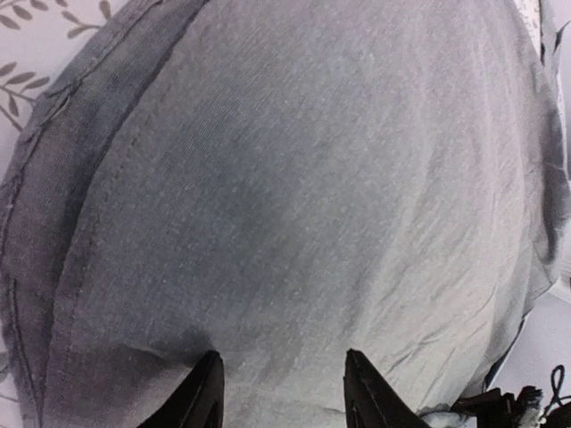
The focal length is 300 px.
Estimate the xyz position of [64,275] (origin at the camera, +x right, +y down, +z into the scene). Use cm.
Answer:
(-6.0, 1.8, 6.8)

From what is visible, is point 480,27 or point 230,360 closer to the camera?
point 230,360

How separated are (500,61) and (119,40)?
24.9 cm

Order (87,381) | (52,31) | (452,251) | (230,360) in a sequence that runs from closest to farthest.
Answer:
(52,31) → (87,381) → (230,360) → (452,251)

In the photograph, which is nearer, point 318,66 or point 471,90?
point 318,66

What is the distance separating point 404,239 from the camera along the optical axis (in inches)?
5.56

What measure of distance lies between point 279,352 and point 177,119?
0.097 metres

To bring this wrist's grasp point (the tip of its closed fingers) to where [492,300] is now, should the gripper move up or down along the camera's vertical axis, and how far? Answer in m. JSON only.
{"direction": "down", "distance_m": 0.044}

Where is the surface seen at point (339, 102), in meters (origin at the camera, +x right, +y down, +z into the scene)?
(0.020, -0.038, 0.102)

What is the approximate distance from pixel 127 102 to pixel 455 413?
494mm

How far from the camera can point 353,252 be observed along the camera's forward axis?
0.124m

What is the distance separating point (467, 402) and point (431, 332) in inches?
10.38

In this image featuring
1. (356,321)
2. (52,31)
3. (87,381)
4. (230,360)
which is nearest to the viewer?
(52,31)

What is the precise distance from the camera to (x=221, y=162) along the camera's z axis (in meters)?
0.085

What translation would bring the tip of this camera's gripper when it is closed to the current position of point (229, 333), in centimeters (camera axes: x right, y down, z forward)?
(-1.9, -0.8, 0.8)

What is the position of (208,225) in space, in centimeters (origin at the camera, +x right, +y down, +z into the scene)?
(-2.2, 0.4, 8.8)

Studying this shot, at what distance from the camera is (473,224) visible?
7.28 inches

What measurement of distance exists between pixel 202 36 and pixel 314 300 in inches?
4.04

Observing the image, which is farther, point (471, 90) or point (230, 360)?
point (471, 90)

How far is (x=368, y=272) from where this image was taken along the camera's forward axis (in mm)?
132

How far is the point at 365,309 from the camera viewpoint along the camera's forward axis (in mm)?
139

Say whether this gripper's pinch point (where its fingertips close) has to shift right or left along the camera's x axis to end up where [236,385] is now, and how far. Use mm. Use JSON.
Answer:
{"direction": "left", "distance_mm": 19}

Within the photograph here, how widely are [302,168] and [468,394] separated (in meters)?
0.458

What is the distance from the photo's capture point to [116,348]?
0.262 ft

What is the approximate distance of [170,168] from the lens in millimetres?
78

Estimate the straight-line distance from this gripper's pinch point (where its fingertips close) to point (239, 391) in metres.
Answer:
0.035

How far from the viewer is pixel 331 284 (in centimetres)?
12.1
